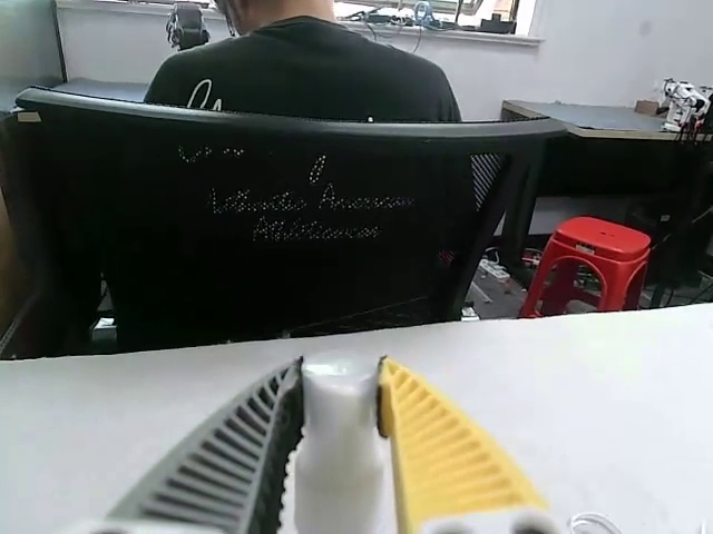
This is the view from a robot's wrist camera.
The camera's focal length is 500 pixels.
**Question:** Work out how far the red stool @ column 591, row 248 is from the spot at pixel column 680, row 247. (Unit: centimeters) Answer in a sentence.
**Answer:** The 3D distance between the red stool @ column 591, row 248 and the spot at pixel column 680, row 247 comes to 63.1 centimeters.

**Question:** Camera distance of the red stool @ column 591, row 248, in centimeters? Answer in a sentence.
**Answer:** The red stool @ column 591, row 248 has a depth from the camera of 149.2 centimeters.

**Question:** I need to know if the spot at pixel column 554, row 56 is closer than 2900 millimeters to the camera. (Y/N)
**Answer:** Y

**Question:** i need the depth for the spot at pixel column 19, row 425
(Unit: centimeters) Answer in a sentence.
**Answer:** The spot at pixel column 19, row 425 sits 35.6 centimeters from the camera.

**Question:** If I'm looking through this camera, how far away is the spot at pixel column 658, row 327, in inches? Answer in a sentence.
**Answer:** From the viewpoint of this photo, the spot at pixel column 658, row 327 is 17.7 inches away.

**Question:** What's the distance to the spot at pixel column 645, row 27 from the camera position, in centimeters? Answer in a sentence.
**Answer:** From the lens, the spot at pixel column 645, row 27 is about 212.4 centimeters away.

